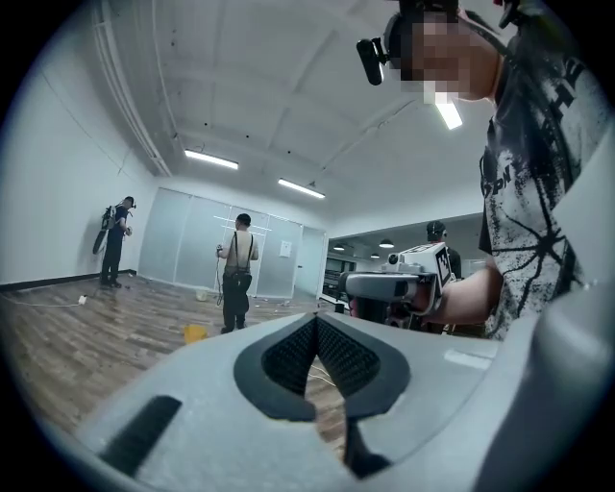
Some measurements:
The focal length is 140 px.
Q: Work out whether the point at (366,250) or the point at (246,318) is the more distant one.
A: the point at (366,250)
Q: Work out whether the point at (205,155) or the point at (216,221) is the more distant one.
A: the point at (216,221)
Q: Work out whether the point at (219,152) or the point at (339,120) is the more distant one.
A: the point at (219,152)
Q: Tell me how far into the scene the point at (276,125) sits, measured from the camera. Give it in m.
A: Somewhere near 2.54 m.
